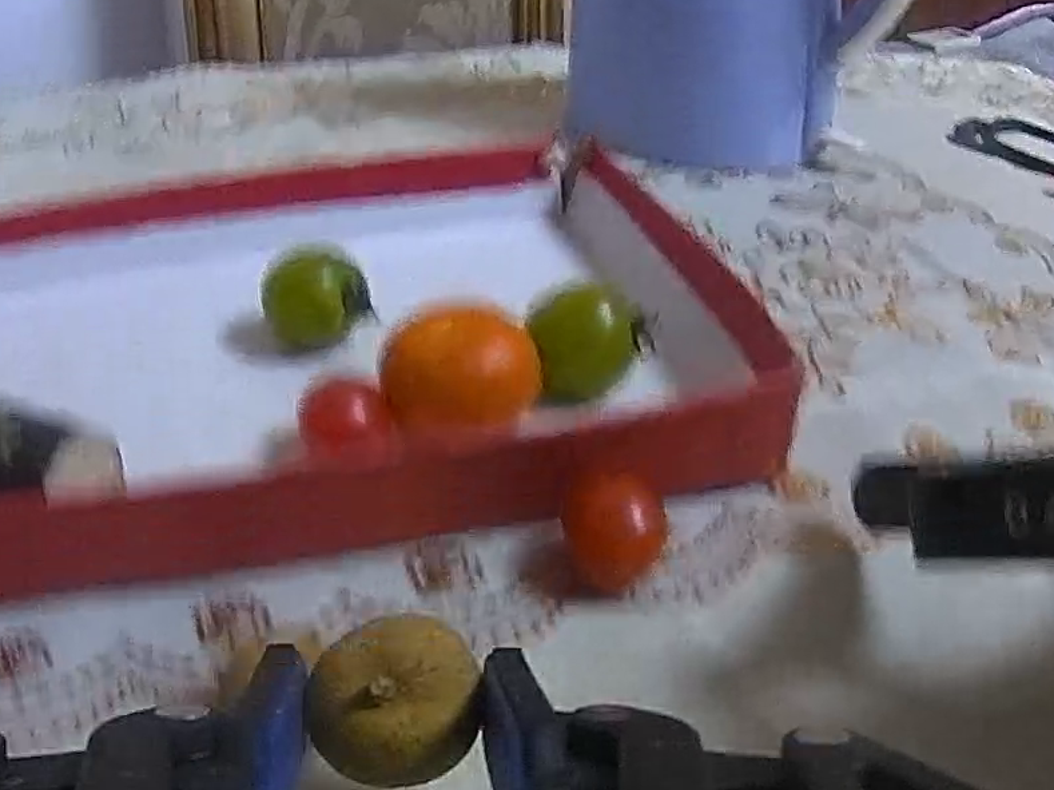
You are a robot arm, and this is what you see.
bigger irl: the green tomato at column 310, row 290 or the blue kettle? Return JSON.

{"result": "blue kettle"}

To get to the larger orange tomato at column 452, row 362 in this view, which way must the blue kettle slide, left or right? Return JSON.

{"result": "left"}

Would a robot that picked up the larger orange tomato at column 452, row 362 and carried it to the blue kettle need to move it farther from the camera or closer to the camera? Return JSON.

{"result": "farther"}

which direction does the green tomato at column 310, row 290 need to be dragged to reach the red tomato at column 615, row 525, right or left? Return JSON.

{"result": "right"}

